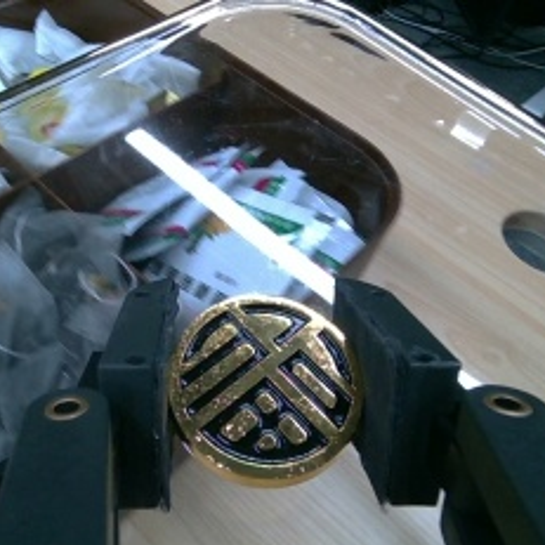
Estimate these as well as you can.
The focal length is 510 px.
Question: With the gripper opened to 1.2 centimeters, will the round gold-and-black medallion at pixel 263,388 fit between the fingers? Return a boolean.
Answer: false

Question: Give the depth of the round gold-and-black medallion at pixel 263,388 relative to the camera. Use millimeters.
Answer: about 83 millimeters

